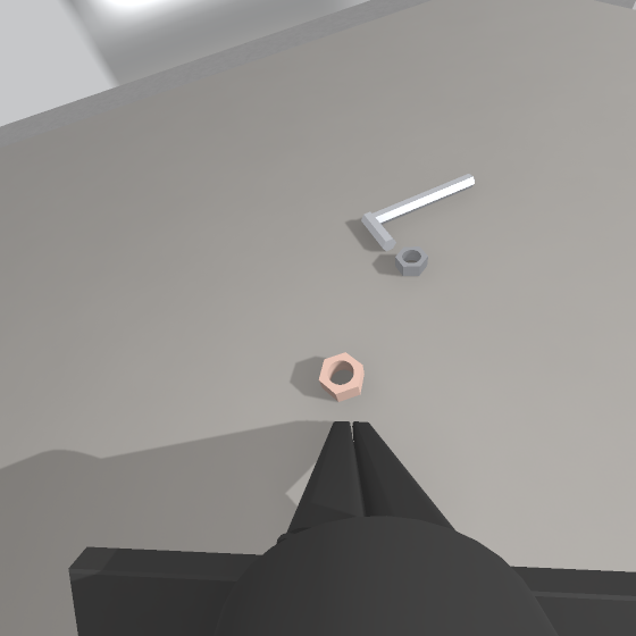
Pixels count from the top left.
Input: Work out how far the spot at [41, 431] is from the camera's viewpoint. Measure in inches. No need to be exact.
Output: 7 inches.
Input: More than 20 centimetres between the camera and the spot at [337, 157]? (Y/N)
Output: Y.
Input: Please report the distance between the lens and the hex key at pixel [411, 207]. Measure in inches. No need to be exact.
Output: 9 inches.
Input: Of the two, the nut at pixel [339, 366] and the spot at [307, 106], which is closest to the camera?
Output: The nut at pixel [339, 366].
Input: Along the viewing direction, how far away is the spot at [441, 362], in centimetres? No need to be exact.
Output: 16 centimetres.
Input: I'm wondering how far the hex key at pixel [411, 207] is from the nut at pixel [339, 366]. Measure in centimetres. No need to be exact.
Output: 13 centimetres.
